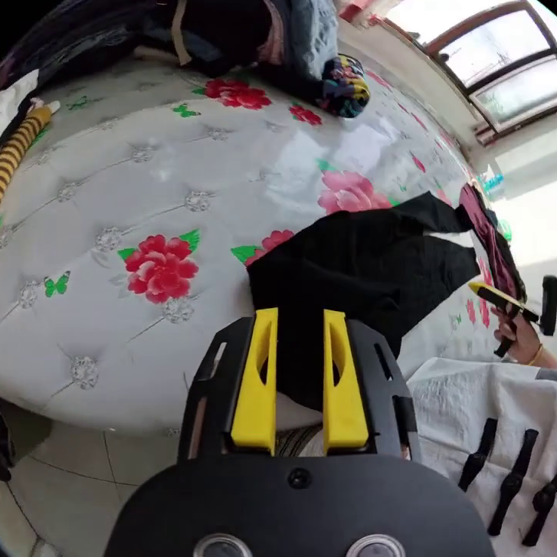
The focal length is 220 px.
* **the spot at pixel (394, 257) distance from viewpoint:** 38.0 centimeters
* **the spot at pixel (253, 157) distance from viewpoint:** 34.4 centimeters
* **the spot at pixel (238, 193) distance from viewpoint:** 31.0 centimeters
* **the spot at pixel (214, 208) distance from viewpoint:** 29.0 centimeters
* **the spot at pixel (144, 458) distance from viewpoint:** 15.6 centimeters
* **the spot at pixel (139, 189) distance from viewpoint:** 25.7 centimeters
